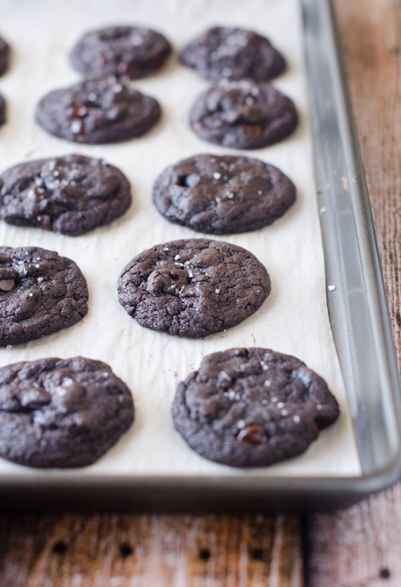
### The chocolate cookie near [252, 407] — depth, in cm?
around 42.0 centimeters

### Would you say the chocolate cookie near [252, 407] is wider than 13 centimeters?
no

